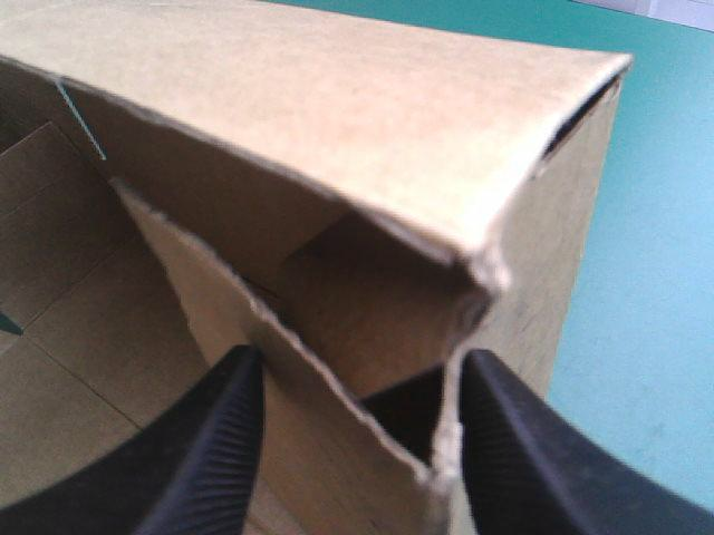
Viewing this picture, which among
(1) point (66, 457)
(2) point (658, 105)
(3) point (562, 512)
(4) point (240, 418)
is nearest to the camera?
(3) point (562, 512)

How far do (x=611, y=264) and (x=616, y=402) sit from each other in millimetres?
84

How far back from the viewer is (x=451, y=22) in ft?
1.66

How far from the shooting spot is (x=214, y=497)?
3.39 inches

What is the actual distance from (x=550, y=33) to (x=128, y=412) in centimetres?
43.1

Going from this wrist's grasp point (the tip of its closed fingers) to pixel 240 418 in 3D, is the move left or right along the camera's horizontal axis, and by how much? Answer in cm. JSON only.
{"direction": "left", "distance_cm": 2.2}

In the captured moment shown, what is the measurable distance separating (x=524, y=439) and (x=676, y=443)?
21.2 centimetres

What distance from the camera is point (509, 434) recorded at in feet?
0.29

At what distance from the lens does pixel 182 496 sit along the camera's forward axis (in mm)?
70

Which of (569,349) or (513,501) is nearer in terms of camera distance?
(513,501)

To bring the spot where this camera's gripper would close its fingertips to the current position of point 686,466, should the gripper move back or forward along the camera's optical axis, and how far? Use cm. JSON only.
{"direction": "forward", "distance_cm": 12.0}

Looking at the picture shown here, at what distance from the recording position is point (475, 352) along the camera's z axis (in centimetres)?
11.5

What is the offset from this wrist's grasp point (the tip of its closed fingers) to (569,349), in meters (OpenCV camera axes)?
(0.108, 0.023, 0.162)

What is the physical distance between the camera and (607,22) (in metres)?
0.47

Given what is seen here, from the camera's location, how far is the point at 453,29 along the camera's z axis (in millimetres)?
496

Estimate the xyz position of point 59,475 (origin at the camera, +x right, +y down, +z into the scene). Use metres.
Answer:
(-0.148, 0.117, 0.278)

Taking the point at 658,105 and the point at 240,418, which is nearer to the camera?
the point at 240,418

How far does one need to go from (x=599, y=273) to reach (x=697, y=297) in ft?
0.16

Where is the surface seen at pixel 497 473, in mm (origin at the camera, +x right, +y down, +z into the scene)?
(24, 40, 95)

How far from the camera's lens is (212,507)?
0.09 meters

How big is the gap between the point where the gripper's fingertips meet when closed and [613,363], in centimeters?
20.2

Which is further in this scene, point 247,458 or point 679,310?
point 679,310

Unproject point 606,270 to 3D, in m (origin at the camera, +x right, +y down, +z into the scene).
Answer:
(0.141, 0.016, 0.313)

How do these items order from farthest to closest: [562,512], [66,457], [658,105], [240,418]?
[658,105]
[66,457]
[240,418]
[562,512]

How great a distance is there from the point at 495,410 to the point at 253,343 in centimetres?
5.9

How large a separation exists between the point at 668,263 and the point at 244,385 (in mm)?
286

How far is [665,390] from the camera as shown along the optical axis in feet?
0.87
